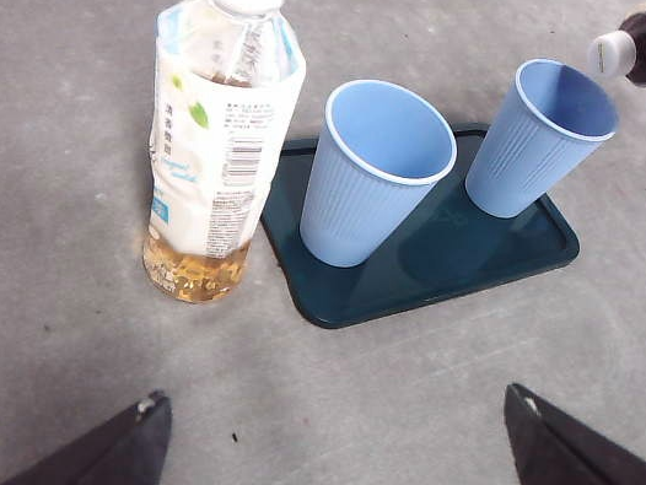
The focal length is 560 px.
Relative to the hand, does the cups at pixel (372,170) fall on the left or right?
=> Confirmed: right.
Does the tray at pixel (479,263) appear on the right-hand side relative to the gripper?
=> Yes.
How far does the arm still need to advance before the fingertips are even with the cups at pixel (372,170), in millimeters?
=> 197mm more.
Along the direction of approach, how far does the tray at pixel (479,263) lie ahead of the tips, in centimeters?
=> About 30.8cm.
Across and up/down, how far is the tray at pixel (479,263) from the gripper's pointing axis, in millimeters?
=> It's 109mm right and 78mm down.
